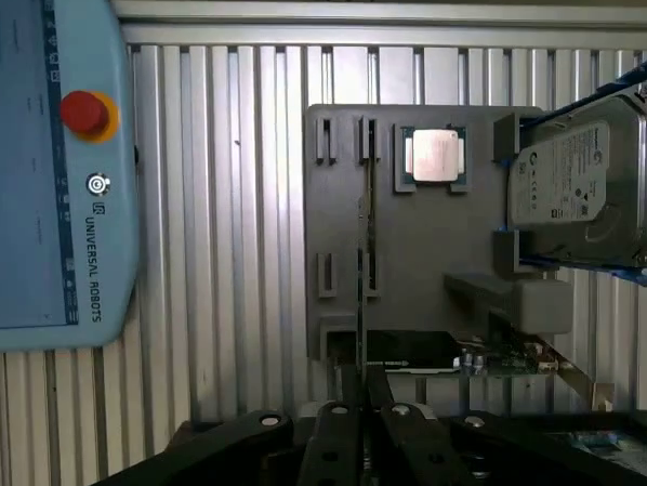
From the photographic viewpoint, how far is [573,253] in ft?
0.911

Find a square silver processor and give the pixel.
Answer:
(434,156)

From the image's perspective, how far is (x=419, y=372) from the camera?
0.293 metres

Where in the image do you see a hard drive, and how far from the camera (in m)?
(577, 181), 0.272 m

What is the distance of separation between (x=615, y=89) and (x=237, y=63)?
27.8 centimetres

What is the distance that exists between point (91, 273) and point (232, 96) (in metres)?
0.182

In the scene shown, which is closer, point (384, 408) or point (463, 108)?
point (384, 408)

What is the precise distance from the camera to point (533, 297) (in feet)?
0.753

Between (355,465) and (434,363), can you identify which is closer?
(355,465)

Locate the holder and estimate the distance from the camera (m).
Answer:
(416,257), 0.364 m

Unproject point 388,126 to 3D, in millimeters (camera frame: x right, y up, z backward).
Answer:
(55, 99, -360)

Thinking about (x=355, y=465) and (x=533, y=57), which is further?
(x=533, y=57)

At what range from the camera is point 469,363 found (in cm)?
30.2

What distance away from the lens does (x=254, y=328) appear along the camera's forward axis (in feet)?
1.209

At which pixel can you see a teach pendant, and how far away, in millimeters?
(49,169), 320 millimeters

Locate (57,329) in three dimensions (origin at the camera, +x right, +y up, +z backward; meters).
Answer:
(-0.203, -0.066, -0.323)

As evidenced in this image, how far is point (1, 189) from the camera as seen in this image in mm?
321

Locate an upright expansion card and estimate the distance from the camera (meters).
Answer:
(501, 362), 0.306 meters

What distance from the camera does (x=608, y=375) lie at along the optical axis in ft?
1.262

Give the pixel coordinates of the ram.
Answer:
(361, 277)

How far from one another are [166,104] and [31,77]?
3.73 inches

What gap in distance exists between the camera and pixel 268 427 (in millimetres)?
97

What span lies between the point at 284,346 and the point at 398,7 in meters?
0.310
